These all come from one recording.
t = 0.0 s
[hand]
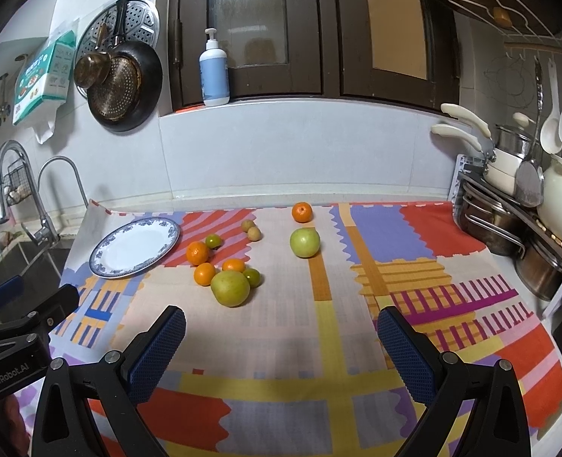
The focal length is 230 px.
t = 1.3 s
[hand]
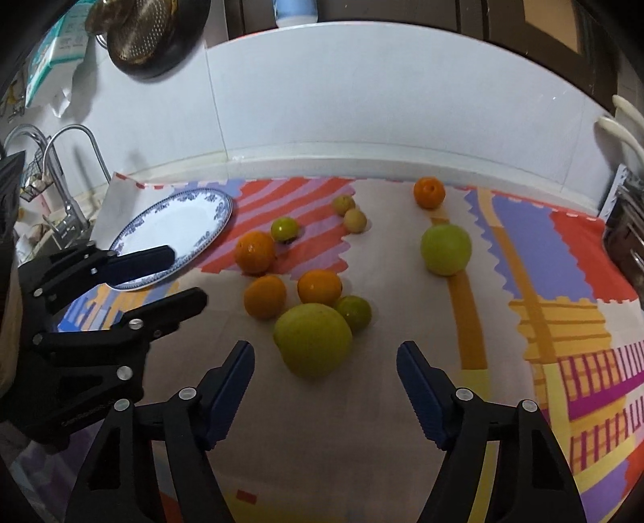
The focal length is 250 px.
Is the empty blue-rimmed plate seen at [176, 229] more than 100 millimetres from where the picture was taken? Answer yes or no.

yes

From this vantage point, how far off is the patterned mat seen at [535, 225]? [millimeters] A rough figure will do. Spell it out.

two hundred sixty-six millimetres

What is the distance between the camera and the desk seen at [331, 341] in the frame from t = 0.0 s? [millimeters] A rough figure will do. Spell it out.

two hundred forty-five millimetres

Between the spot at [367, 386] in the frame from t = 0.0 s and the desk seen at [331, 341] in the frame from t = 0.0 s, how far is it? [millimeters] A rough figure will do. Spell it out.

seventy-two millimetres

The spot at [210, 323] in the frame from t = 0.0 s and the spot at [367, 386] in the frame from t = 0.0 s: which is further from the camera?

the spot at [210, 323] in the frame from t = 0.0 s

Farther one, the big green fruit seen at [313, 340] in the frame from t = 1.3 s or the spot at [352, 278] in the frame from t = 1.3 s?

the spot at [352, 278] in the frame from t = 1.3 s

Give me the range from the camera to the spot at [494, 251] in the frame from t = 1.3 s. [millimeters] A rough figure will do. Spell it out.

two hundred thirty-nine millimetres

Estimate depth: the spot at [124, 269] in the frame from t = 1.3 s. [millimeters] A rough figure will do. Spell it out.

one hundred nineteen millimetres

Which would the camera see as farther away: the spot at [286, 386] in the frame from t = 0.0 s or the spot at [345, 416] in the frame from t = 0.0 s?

the spot at [286, 386] in the frame from t = 0.0 s

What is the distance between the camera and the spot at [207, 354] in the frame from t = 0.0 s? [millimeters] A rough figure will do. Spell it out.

two hundred thirty-two millimetres

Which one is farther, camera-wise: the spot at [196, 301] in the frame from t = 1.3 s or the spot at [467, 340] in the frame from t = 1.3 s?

the spot at [467, 340] in the frame from t = 1.3 s

